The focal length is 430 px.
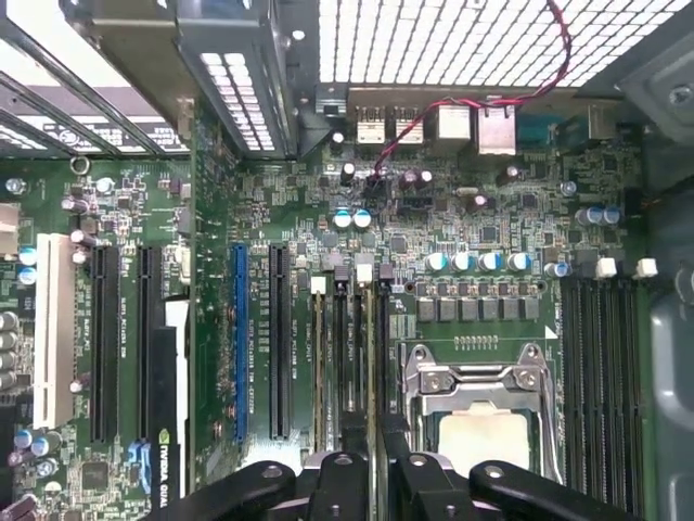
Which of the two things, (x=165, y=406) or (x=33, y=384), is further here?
(x=33, y=384)

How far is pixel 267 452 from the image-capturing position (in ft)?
0.67

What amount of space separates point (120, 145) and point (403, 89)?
12.9 cm

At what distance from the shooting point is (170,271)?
0.674 feet

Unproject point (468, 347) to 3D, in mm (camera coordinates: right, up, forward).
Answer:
(61, -40, 211)

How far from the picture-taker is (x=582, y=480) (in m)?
0.21

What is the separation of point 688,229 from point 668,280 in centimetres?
2.7

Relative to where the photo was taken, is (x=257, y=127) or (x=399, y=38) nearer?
(x=399, y=38)

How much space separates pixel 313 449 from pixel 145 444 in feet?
0.25

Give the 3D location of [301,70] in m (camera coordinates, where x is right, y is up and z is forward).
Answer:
(-0.017, 0.076, 0.164)

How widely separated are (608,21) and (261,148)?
0.451ft

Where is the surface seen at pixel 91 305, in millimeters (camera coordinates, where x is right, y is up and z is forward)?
(-119, -18, 200)

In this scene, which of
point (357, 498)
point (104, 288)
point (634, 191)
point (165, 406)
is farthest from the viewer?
point (634, 191)

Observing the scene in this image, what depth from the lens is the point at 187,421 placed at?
13.7cm

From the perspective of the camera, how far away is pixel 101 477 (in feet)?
0.65

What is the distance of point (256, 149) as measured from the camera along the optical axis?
195 millimetres

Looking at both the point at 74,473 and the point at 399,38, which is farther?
the point at 74,473

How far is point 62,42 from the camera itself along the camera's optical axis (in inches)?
4.45

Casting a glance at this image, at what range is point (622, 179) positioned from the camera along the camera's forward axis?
22.1cm

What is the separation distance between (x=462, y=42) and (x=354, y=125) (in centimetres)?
6.8

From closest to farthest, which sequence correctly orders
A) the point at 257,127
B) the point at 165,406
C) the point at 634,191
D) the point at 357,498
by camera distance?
the point at 357,498 < the point at 165,406 < the point at 257,127 < the point at 634,191

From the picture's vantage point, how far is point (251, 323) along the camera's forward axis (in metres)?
0.21
